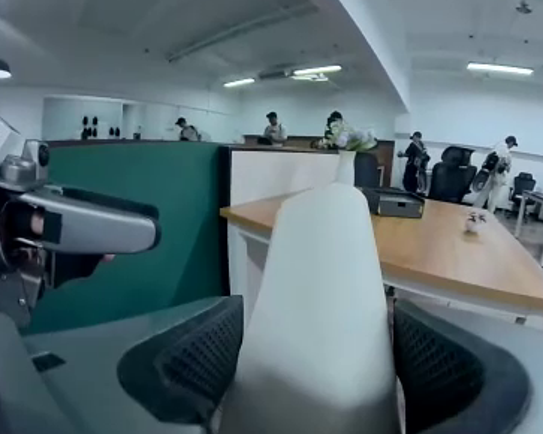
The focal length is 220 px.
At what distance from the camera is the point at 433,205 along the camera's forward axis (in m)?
1.004

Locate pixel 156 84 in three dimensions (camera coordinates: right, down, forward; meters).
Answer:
(-3.168, -3.357, 5.247)

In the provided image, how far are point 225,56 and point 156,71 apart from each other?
188.5 cm

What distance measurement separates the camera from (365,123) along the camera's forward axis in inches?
193.10

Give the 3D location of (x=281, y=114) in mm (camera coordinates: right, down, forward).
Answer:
(225, -2815, 5872)

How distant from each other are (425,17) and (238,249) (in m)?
4.413

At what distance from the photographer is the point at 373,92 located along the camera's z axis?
458.3 cm

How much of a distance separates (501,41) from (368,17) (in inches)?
125.79

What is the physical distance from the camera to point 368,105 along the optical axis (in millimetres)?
4741

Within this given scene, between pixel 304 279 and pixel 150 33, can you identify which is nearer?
pixel 304 279

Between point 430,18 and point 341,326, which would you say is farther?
point 430,18

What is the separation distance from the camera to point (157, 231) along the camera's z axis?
0.156 meters

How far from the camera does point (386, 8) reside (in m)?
2.006

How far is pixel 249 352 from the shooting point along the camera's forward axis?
0.086 metres

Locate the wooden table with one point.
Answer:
[480, 250]

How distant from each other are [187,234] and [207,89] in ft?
22.476

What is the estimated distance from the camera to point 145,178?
0.612 m

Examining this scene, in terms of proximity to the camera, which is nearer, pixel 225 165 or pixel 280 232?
pixel 280 232
